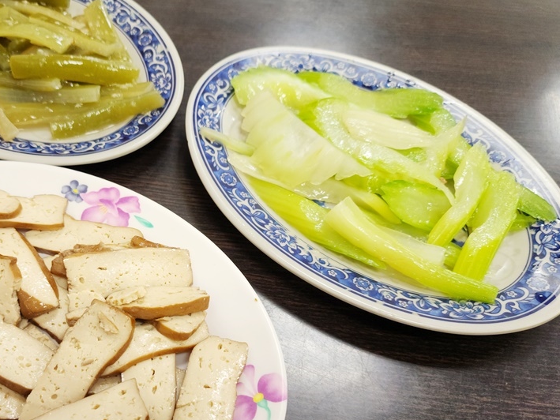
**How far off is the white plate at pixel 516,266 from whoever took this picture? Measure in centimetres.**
44.4 cm.

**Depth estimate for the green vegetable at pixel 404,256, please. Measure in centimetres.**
It's 41.3 cm away.

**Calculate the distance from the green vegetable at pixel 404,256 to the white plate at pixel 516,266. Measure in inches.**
Just about 3.0 in.

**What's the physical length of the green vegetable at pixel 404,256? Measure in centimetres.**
Probably 9.8 cm.

